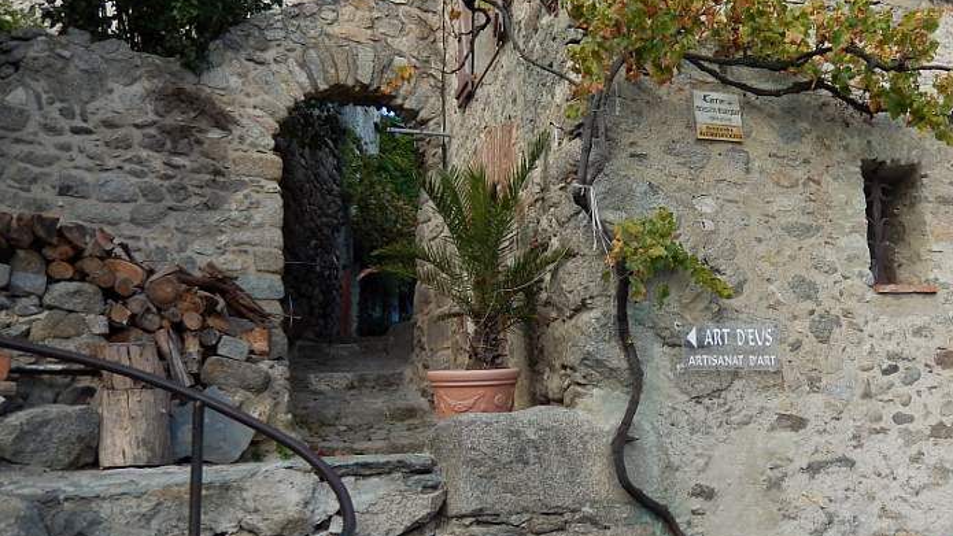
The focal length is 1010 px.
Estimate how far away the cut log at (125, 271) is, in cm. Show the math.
Endpoints: (110, 272), (146, 272)
True size ≈ 19.0 cm
Size in pixels = 146 - 110 = 36 px
Distance = focal length × true size / size in pixels = 1010 × 19.0 / 36 = 533.1 cm
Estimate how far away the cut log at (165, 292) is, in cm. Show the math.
Endpoints: (144, 290), (182, 290)
True size ≈ 20.8 cm
Size in pixels = 182 - 144 = 38 px
Distance = focal length × true size / size in pixels = 1010 × 20.8 / 38 = 552.8 cm
